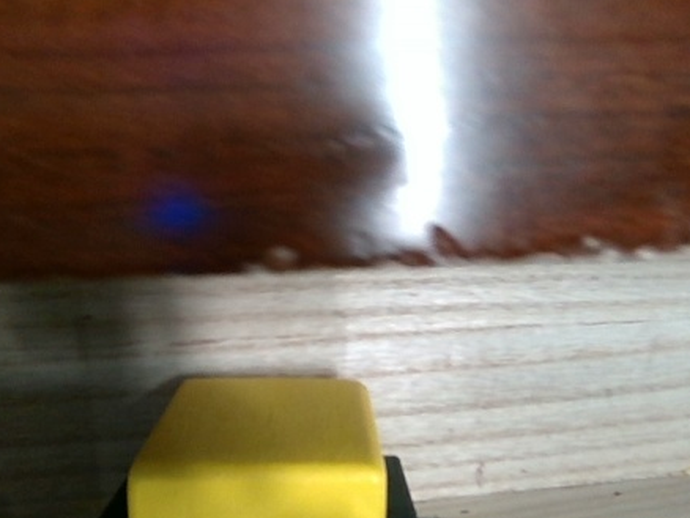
> what depth is the surface at (259, 317) at
170 millimetres
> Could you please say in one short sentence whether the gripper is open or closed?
I can't tell from this photo whether the gripper is open or closed.
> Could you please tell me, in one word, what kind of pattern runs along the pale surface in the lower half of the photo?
Woodgrain
> Estimate the depth separation of the surface at (284, 498) relative to the surface at (210, 169).
42 millimetres
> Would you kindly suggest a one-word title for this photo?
Surfaces
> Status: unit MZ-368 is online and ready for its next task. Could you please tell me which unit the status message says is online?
Unit MZ-368
> Which of the surface at (489, 21) and the point located at (255, 509) is the camera farther from?
the point located at (255, 509)
